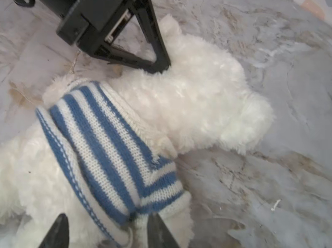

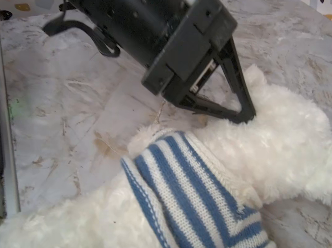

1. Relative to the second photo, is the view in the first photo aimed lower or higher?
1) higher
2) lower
2
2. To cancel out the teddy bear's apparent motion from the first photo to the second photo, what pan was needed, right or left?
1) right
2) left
1
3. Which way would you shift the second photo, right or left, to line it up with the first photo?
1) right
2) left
2
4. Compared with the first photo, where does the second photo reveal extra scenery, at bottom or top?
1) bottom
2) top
2
